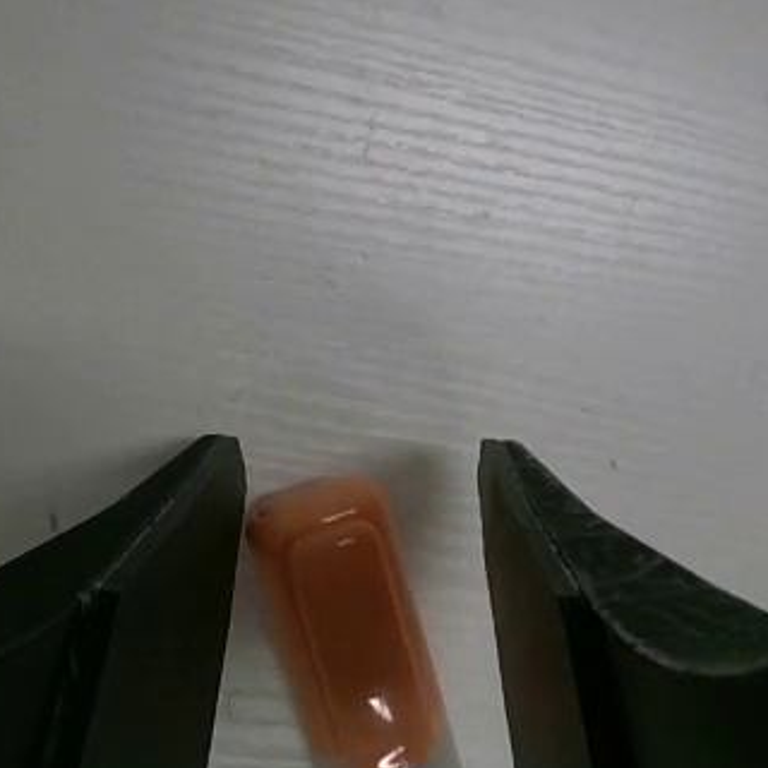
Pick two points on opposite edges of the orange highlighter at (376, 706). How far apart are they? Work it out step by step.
Real size ~ 2.3 cm
Opposite edges: (305, 727), (439, 689)
Size in pixels = sqrt((439 - 305)**2 + (727 - 689)**2) = 139 px
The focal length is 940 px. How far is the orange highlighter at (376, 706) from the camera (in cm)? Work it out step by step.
Depth = focal length * real size / size in pixels = 940 * 2.3 / 139 = 15.6 cm
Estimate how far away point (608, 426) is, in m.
0.170
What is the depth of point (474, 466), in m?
0.164
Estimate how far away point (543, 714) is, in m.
0.088
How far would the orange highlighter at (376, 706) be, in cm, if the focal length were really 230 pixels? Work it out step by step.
Depth = focal length * real size / size in pixels = 230 * 2.3 / 139 = 3.8 cm
